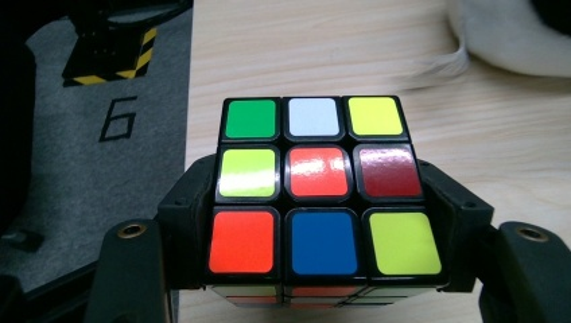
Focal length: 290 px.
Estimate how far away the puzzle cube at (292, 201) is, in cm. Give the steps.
Physical span ~ 5.3 cm
Opposite edges: (214, 203), (423, 200)
Span in the image = sqrt((423 - 214)**2 + (203 - 200)**2) = 209 px
Distance = focal length * physical span / span in the image = 290 * 5.3 / 209 = 7.4 cm
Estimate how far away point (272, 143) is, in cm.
8.4
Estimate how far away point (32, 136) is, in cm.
106.8
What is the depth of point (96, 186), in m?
0.93
